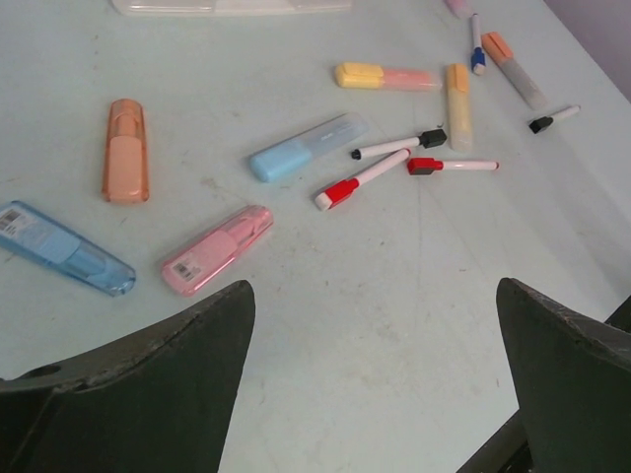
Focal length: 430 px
What left-right shift would put the TCP in line with the thin markers seen at (361, 179)? Use centimeters.
Answer: left by 1.2 centimeters
The blue highlighter seen at (56, 246) on the left side of the tool?
(A) No
(B) Yes
Answer: B
For the orange highlighter seen at (124, 150), what's the left/right correction for the gripper?
(A) left by 16.9 centimeters
(B) right by 16.9 centimeters
Answer: A
Tell me how much farther the gripper must advance to line up with the thin markers seen at (361, 179).
(A) 39.7 centimeters
(B) 18.3 centimeters
Answer: B
